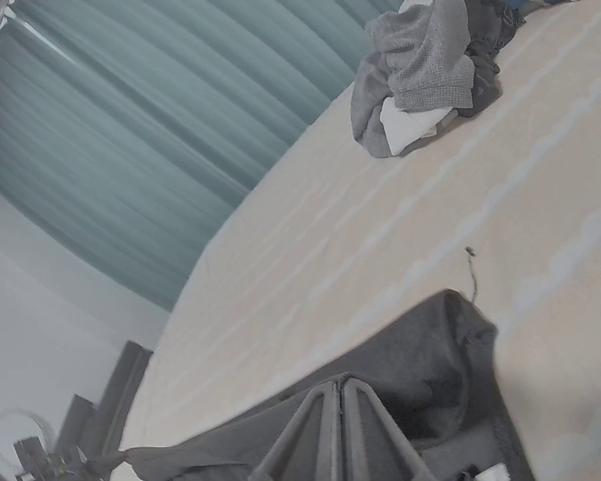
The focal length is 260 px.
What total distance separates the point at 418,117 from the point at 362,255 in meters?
0.170

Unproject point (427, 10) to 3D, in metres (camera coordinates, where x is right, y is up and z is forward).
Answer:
(0.150, 0.293, 0.246)

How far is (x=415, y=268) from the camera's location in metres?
0.195

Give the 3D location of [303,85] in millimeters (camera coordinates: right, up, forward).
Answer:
(-2, 865, 1368)

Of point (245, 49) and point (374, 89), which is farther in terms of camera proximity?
point (245, 49)

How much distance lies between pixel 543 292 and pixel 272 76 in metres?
1.581

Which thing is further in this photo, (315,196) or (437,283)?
(315,196)

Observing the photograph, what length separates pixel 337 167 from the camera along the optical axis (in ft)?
1.613

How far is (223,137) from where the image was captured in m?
1.558

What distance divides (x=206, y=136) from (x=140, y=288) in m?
1.642

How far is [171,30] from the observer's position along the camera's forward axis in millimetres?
1192

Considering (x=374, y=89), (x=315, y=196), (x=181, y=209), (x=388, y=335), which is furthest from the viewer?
(x=181, y=209)

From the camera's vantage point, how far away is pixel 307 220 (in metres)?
0.451

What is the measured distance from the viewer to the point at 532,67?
191mm

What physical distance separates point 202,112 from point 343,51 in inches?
34.52

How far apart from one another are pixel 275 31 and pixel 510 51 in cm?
135.6

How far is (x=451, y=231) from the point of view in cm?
18.5

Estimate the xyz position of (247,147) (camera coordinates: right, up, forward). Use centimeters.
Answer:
(-33.4, 56.9, 159.4)

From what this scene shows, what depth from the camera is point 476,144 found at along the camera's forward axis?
0.694 feet

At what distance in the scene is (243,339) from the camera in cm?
38.2

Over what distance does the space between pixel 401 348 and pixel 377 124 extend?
310 mm

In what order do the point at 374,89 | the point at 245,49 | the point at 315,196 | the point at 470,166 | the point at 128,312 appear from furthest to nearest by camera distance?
the point at 128,312 → the point at 245,49 → the point at 315,196 → the point at 374,89 → the point at 470,166

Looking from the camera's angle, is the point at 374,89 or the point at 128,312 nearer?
the point at 374,89
